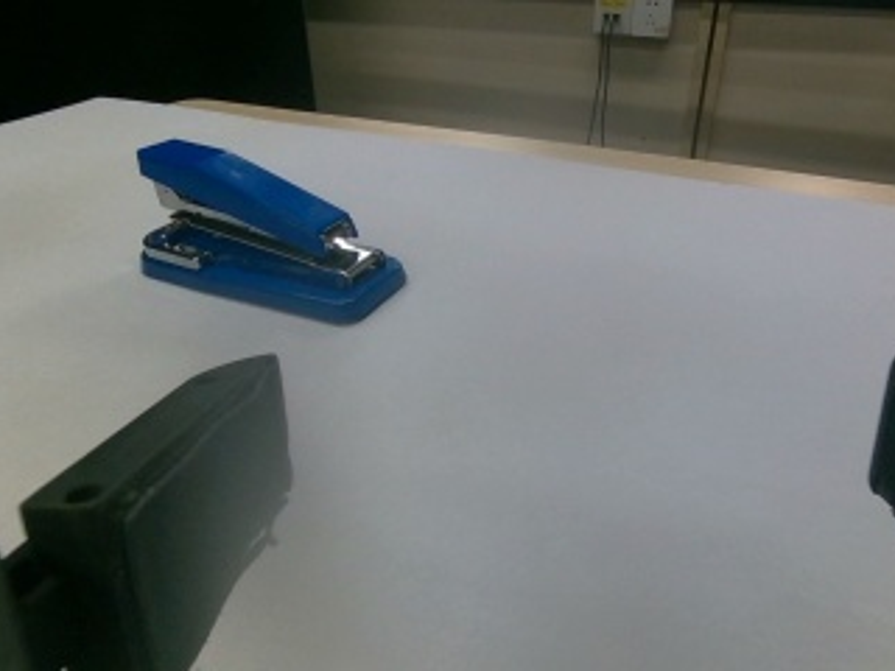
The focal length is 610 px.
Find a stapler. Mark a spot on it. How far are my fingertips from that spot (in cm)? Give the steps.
Where the fingertips would meet: pixel (570, 370), depth: about 11.2 cm
Stapler: pixel (258, 244), depth: about 28.0 cm
Ahead = object depth - fingertip depth = 28.0 - 11.2 = 16.8 cm
Right of the fingertips: about -13.0 cm
Down from the fingertips: about -4.8 cm
Total distance = sqrt(ahead^2 + right^2 + down^2) = sqrt(16.8^2 + (-13.0)^2 + (-4.8)^2) = 21.8 cm
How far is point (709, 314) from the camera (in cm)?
27.1
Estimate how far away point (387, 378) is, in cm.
23.6
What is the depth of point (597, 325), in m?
0.27
